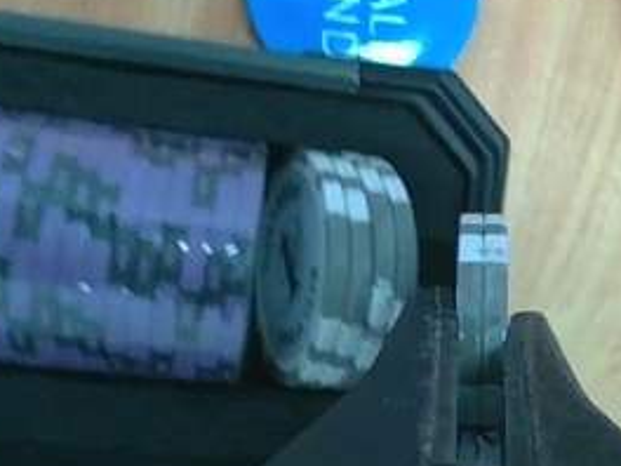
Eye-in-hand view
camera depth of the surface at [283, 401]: 16.9 centimetres
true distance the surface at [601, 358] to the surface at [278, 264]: 9.7 centimetres
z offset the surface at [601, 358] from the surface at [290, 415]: 5.5 centimetres
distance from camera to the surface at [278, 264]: 16.2 centimetres
